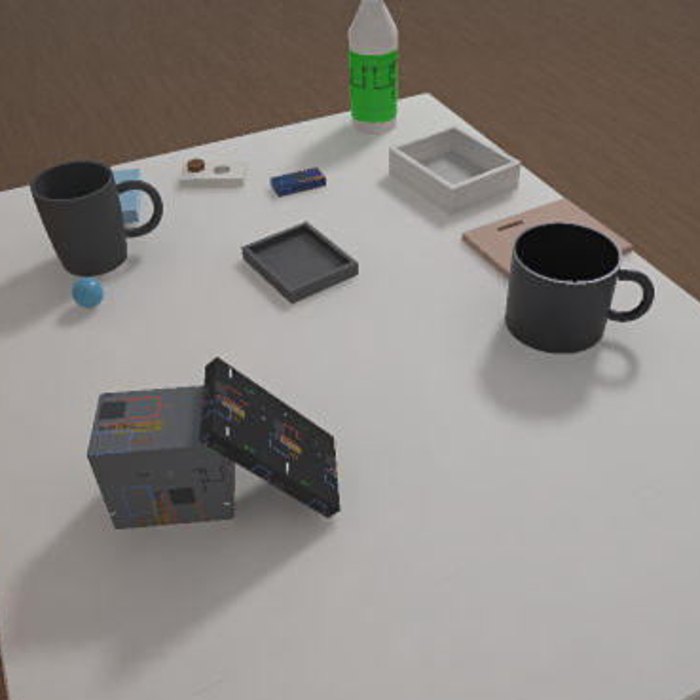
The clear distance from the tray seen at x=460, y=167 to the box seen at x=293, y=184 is 78 millimetres.
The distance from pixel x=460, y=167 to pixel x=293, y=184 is 201 millimetres.
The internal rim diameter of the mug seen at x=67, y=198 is 71 millimetres.
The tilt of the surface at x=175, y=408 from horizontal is 0°.
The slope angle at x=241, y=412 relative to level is 50°.
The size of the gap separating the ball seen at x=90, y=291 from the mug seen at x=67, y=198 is 30 millimetres.
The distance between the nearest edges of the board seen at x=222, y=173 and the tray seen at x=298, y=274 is 126 millimetres.
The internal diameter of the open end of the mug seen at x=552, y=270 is 89 millimetres.
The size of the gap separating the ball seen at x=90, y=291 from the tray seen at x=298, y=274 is 141 millimetres.
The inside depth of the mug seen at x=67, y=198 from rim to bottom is 87 millimetres.
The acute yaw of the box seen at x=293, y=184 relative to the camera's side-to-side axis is 23°.
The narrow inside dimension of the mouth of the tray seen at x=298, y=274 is 69 millimetres.
